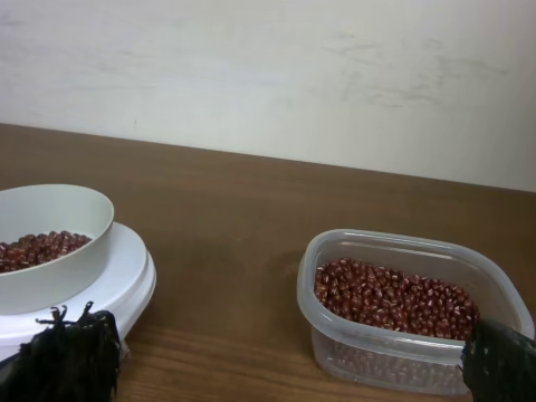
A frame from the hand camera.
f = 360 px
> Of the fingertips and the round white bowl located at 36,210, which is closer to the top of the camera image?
The round white bowl located at 36,210 is nearer the top of the camera image than the fingertips.
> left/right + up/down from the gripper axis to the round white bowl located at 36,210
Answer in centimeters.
It's 22.7 cm left and 6.6 cm down in the gripper's frame.
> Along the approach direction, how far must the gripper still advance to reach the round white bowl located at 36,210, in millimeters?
About 205 mm along the axis.
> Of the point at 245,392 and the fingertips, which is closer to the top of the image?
The fingertips are nearer the top of the image than the point at 245,392.
